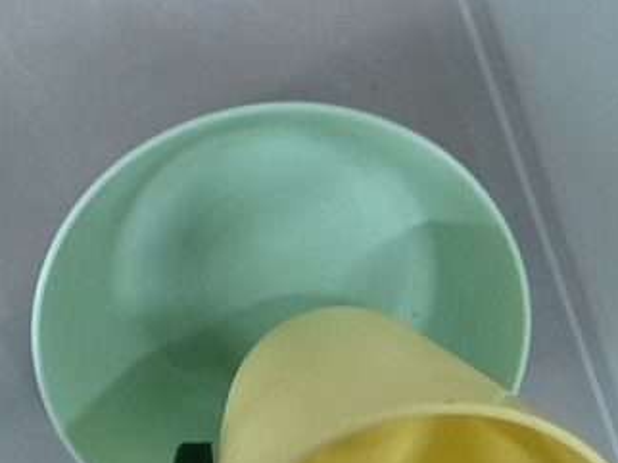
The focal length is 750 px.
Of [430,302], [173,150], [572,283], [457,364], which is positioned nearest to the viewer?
[457,364]

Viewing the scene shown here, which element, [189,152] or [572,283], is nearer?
[189,152]

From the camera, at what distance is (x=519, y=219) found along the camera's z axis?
0.228 metres

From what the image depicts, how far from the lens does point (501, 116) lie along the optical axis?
0.710 ft

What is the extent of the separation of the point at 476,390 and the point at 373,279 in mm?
79

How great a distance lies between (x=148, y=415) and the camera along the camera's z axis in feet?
0.677

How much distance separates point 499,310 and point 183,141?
0.308ft

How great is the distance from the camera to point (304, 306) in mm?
213

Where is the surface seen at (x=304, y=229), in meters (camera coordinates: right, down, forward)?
(-0.002, -0.001, 0.207)

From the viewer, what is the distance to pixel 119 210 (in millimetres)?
196

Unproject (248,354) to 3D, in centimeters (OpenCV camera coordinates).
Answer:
(-1.6, 3.3, 19.9)

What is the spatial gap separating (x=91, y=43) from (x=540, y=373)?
172mm

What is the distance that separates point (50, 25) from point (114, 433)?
4.36 inches

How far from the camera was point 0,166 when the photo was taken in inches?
8.16

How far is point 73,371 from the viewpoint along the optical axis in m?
0.189

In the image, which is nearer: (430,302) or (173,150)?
(173,150)

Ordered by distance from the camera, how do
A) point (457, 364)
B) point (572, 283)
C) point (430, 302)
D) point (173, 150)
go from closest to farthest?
point (457, 364) < point (173, 150) < point (430, 302) < point (572, 283)

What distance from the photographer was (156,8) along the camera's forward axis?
7.78 inches

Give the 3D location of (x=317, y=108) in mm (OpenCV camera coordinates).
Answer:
(2, -31, 188)

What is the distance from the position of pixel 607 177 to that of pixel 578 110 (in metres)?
0.023

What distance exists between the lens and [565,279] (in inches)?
9.30

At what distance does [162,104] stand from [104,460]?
0.096 meters

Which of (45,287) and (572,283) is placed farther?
(572,283)
